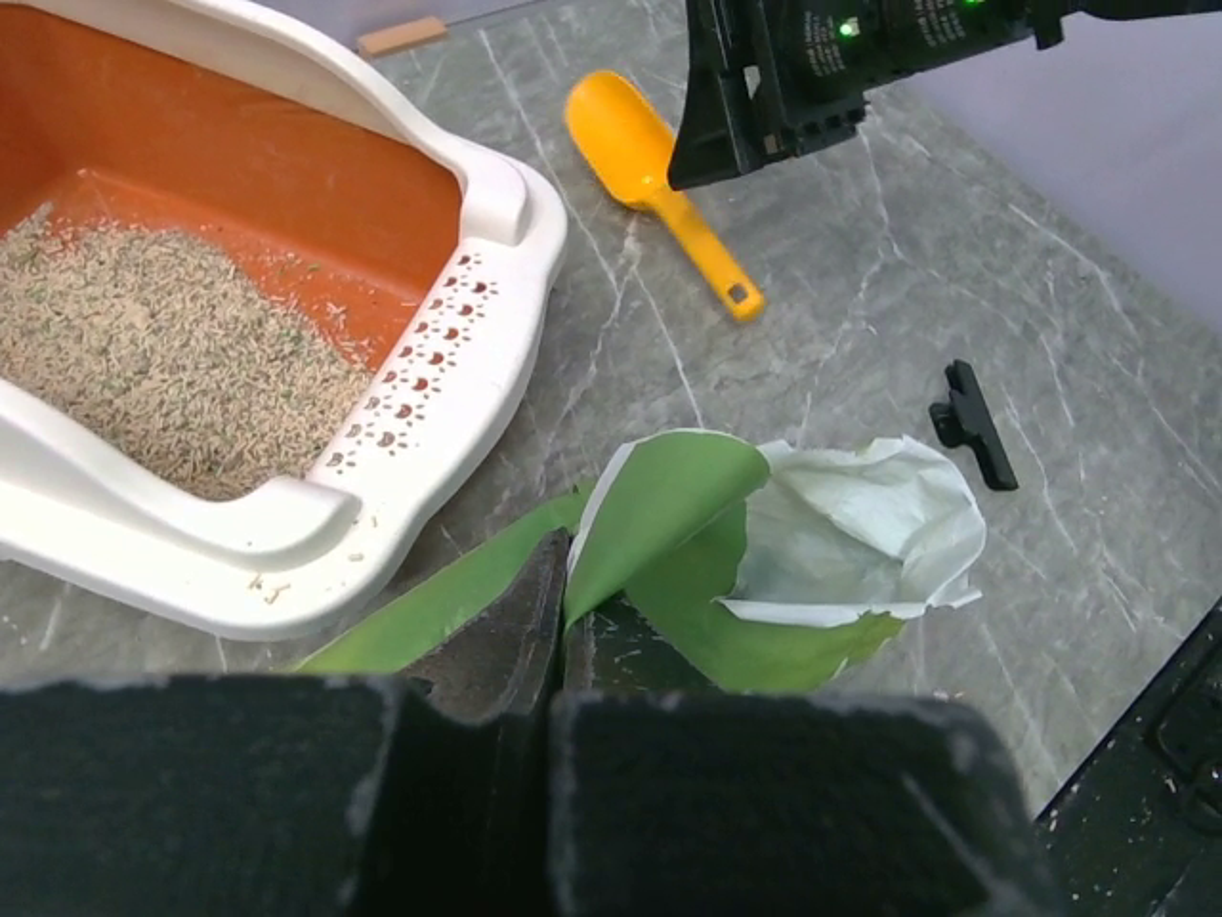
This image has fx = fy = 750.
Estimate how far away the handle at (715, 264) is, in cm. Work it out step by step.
True span ≈ 11.2 cm
Opposite edges: (660, 192), (754, 315)
Span in pixels = √((754 − 660)² + (315 − 192)²) = 155 px
Distance from the camera = focal length × true span / span in pixels = 750 × 11.2 / 155 = 54.2 cm
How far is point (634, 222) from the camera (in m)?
0.56
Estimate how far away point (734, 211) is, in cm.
58.4
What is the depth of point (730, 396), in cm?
49.6
